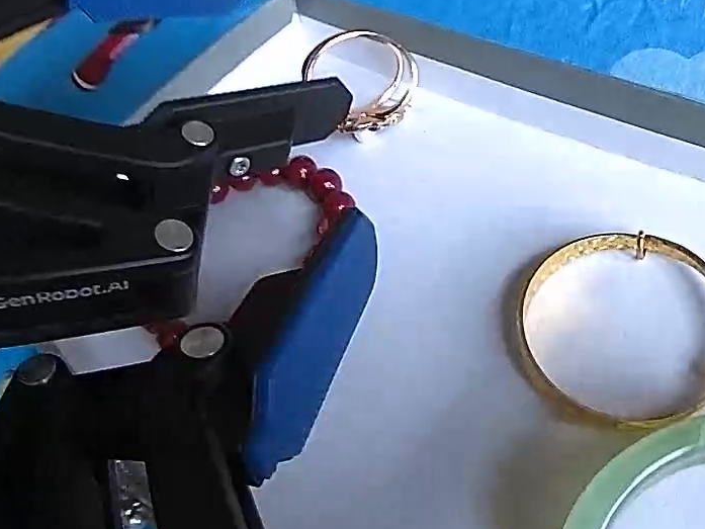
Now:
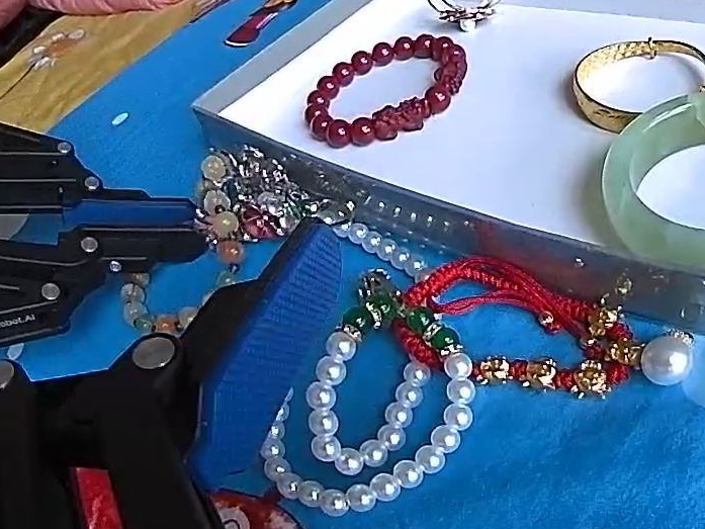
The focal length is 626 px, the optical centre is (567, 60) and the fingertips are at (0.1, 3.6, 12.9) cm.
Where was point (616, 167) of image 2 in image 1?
out of view
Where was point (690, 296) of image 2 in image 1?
out of view
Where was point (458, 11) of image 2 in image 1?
[354, 113]
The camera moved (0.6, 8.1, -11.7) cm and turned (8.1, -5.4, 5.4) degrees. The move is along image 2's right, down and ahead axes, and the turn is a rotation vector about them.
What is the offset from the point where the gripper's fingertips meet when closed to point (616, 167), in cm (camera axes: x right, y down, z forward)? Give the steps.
Same point in image 1: out of view, so can't triangulate
Depth ≈ 19.9 cm
Right of the camera = (x − centre x) × depth ÷ focal length = (616 − 567) × 19.9 ÷ 626 = 1.6 cm
Down from the camera = (y − centre y) × depth ÷ focal length = (167 − 60) × 19.9 ÷ 626 = 3.4 cm
Offset = (right, down, depth) − fingertips = (1.6, 3.4, 19.9) − (0.1, 3.6, 12.9) = (1.5, -0.2, 7.0) cm
If I closed now, would that point be between the fingertips? no
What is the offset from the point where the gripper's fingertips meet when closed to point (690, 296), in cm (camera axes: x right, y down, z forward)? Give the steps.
Same point in image 1: out of view, so can't triangulate
Depth ≈ 15.3 cm
Right of the camera ≈ 3.2 cm
Down from the camera ≈ 6.2 cm
Offset = (right, down, depth) − fingertips = (3.2, 6.2, 15.3) − (0.1, 3.6, 12.9) = (3.1, 2.6, 2.4) cm
If I closed now, would that point be between the fingertips? no
